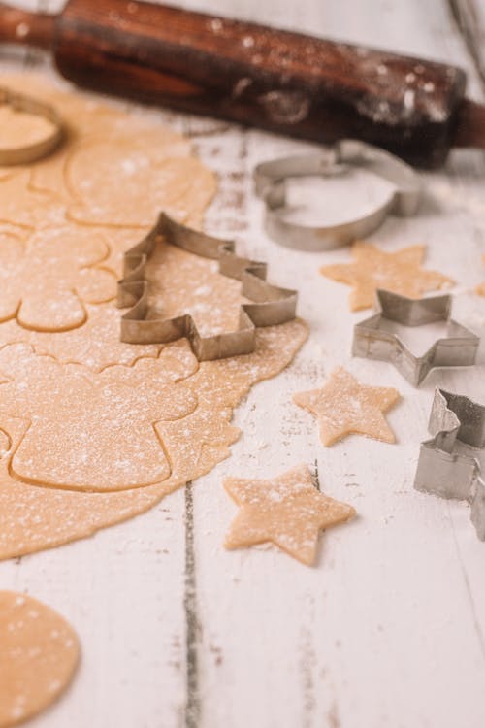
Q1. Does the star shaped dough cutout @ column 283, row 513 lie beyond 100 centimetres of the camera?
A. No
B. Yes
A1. A. No

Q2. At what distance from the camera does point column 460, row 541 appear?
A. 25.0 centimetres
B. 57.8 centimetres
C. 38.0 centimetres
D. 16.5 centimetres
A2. B. 57.8 centimetres

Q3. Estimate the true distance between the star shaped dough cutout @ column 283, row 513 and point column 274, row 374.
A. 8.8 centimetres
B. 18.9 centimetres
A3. A. 8.8 centimetres

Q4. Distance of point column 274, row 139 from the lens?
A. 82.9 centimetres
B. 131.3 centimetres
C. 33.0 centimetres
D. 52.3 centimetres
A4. A. 82.9 centimetres

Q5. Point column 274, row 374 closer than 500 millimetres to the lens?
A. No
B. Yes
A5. A. No

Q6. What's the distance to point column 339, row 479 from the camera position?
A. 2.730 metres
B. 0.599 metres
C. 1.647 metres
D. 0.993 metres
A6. B. 0.599 metres

